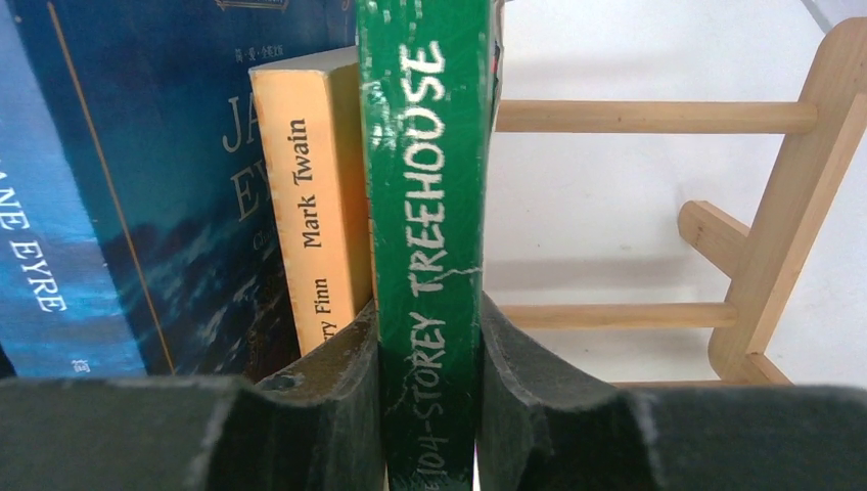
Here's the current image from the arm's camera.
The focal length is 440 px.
distance from camera to the green Treehouse book at <424, 205> (meters) ... 0.083
the dark blue Jane Eyre at <153, 153> left or right of hand ... left
camera-to-dark blue Jane Eyre at <153, 153> distance (meters) ... 0.087
